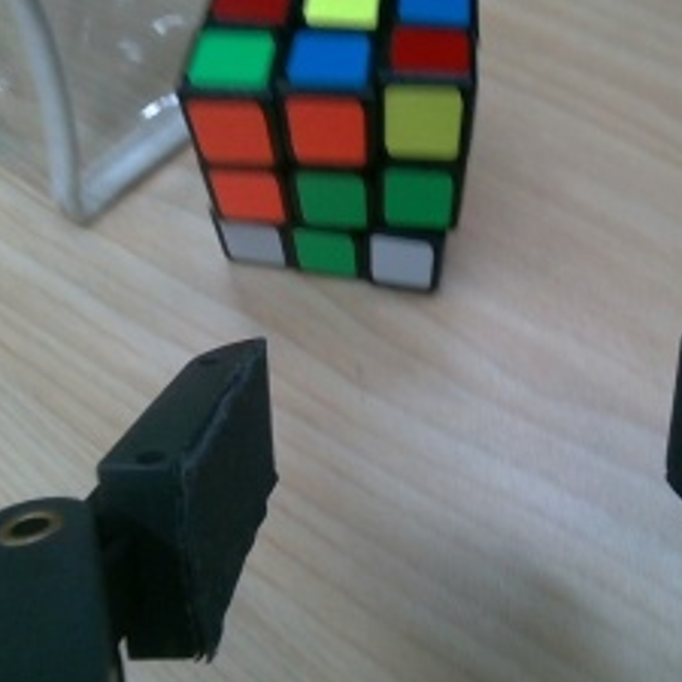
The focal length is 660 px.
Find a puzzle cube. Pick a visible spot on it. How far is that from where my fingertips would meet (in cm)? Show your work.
Where the fingertips would meet: pixel (466, 384), depth ≈ 11.2 cm
Puzzle cube: pixel (328, 119), depth ≈ 12.4 cm
Ahead = object depth - fingertip depth = 12.4 - 11.2 = 1.2 cm
Right of the fingertips ≈ -2.5 cm
Down from the fingertips ≈ -4.9 cm
Total distance = sqrt(ahead^2 + right^2 + down^2) = sqrt(1.2^2 + (-2.5)^2 + (-4.9)^2) = 5.6 cm
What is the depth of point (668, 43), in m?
0.229
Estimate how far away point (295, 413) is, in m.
0.146
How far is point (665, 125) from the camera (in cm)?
20.4
